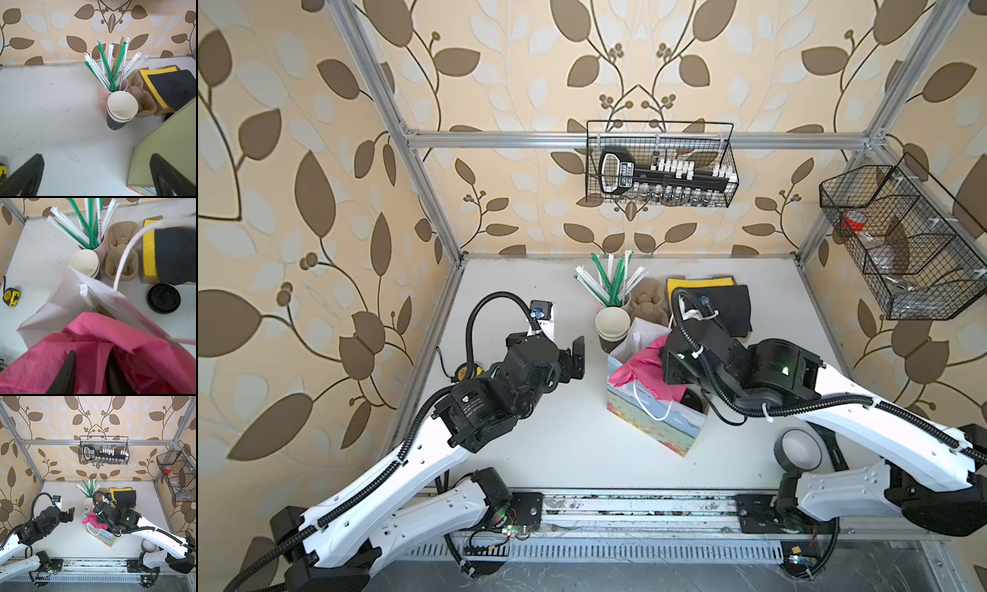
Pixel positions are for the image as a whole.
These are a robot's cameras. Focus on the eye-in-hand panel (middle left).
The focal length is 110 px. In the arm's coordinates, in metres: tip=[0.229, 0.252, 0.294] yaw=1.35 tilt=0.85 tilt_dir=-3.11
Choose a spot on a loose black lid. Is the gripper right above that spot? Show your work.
Loose black lid: pixel (163, 298)
Spot straight below the gripper: (113, 341)
Error right in the picture ≈ 0.157 m
Error up in the picture ≈ 0.111 m
Picture right, in the arm's axes = (cos(yaw), sin(yaw)) = (cos(1.35), sin(1.35)) = (0.219, 0.976)
Picture up, in the arm's axes = (-sin(yaw), cos(yaw)) = (-0.976, 0.219)
Move = error right × picture right + error up × picture up = 0.157 × (0.219, 0.976) + 0.111 × (-0.976, 0.219) = (-0.074, 0.178) m
New position = tip + move = (0.229, 0.252) + (-0.074, 0.178) = (0.155, 0.430) m
Length of the move = √((-0.074)² + 0.178²) = 0.193 m
Lined up (within 0.02 m)? 0.193 ≥ 0.02, so no
